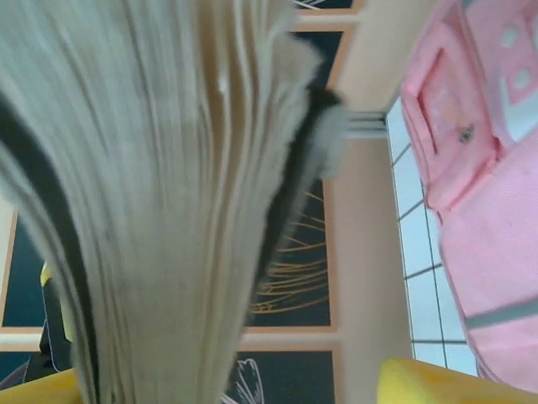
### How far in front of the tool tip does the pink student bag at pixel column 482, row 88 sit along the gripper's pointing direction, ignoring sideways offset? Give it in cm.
approximately 24.3 cm

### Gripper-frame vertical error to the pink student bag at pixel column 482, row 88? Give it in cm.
up 3.9 cm

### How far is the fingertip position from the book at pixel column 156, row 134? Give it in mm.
approximately 61 mm

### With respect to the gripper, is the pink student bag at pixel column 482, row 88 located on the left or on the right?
right

